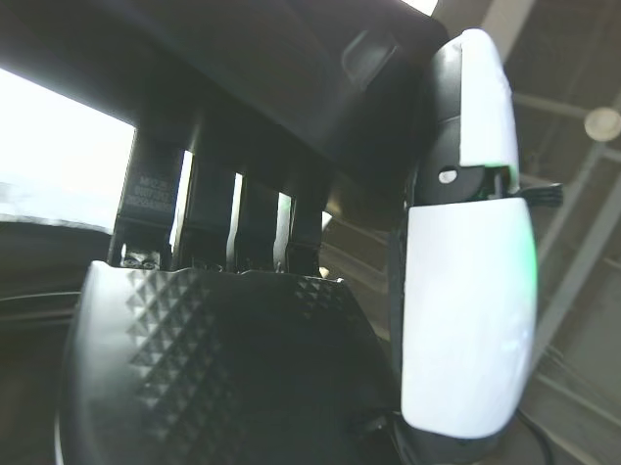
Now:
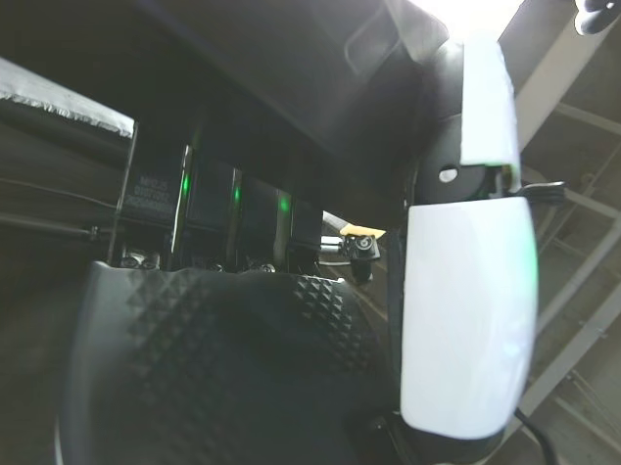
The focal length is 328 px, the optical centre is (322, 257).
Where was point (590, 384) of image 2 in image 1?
[567, 355]
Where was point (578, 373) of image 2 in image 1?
[555, 349]
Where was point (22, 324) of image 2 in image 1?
out of view
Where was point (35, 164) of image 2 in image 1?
out of view
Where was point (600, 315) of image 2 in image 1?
[566, 288]
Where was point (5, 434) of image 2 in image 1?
out of view
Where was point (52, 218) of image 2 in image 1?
out of view
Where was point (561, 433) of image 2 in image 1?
[549, 407]
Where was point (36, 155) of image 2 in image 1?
out of view
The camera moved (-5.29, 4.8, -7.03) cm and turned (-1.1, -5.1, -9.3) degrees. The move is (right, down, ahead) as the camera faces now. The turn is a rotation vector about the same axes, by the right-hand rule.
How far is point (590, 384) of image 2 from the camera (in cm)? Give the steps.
In image 1: (567, 355)
Lens distortion: too large to triangulate
Depth ≈ 183.7 cm
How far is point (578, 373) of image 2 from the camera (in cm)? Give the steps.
In image 1: (555, 349)
Lens distortion: too large to triangulate
Depth ≈ 184.9 cm
